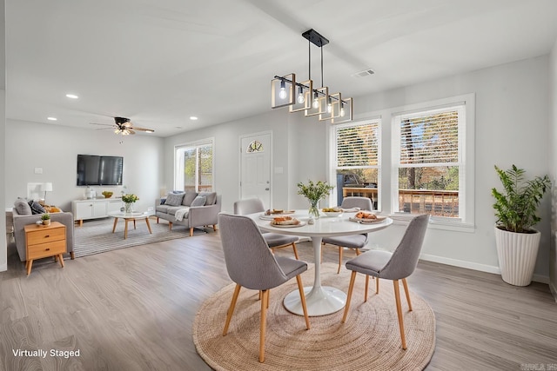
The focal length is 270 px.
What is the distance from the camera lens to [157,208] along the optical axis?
264 inches

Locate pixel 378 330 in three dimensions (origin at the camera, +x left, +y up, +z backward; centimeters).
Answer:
(-74, -108, -201)

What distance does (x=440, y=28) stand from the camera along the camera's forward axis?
239cm

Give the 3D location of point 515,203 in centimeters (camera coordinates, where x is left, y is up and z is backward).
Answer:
(-249, -19, -284)

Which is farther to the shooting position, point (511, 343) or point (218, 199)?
point (218, 199)

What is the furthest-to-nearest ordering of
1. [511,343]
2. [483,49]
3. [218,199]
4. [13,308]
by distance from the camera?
1. [218,199]
2. [483,49]
3. [13,308]
4. [511,343]

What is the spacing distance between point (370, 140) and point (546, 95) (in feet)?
6.59

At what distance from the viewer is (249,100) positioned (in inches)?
181

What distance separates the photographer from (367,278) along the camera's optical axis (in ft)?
7.66

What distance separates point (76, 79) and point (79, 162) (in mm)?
4200

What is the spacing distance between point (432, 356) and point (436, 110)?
10.1ft

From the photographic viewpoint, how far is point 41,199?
6.30 metres

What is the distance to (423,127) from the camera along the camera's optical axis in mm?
3805

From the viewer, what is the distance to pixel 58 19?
226cm

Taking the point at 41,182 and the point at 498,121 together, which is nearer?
the point at 498,121

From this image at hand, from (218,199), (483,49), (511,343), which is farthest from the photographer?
(218,199)

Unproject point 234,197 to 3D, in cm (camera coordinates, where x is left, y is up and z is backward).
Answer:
(100, -28, -615)

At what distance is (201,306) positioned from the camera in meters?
2.41

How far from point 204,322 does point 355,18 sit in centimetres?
275

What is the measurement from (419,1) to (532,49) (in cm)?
176

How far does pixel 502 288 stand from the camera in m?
2.79

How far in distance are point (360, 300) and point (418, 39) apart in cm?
252

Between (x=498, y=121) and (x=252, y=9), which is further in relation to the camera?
(x=498, y=121)
